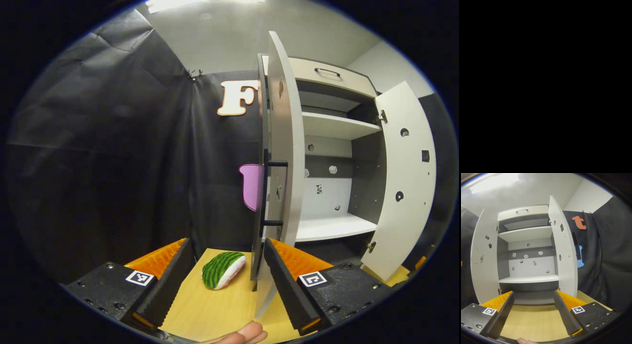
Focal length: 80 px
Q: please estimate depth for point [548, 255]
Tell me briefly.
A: 81.5 cm from the camera.
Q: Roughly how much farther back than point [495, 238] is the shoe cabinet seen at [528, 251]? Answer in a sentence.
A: The shoe cabinet seen at [528, 251] is farther by 31.3 cm.
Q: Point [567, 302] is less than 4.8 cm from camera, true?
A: no
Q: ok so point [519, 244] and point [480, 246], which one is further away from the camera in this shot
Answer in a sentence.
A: The farther one is point [519, 244].
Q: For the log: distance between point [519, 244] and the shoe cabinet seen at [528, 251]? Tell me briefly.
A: Around 14.0 cm.
